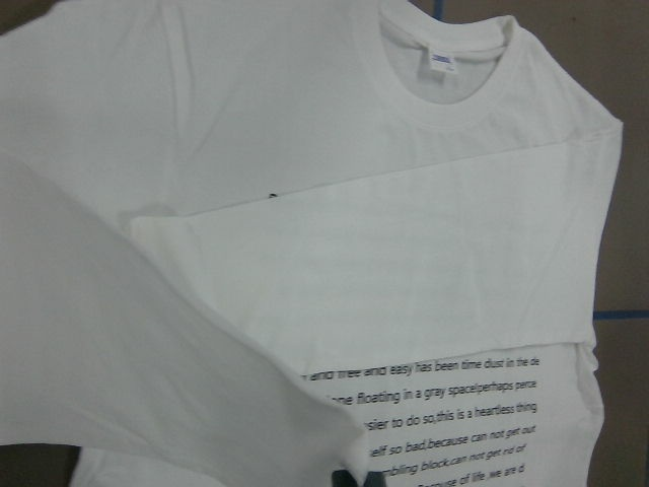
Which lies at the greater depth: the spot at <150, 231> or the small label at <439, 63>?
small label at <439, 63>
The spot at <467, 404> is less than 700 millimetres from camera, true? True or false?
True
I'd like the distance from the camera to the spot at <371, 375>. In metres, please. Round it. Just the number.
0.40
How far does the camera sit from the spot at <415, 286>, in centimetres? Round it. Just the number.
43
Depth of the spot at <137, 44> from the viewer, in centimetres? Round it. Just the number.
32
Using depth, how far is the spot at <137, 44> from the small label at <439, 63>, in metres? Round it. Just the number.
0.27
